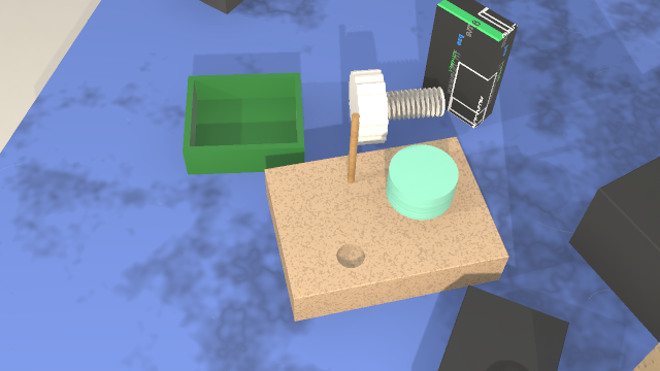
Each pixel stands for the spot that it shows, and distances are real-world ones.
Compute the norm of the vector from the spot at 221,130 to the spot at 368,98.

Roughly 0.10m

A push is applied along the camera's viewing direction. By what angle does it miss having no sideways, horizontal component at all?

Roughly 36 degrees

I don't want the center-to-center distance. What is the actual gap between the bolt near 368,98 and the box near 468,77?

Roughly 0.01m

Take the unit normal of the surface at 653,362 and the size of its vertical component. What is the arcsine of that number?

Roughly 0 degrees

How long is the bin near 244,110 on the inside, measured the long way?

Roughly 0.07m

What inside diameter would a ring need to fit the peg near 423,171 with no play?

Roughly 0.04m

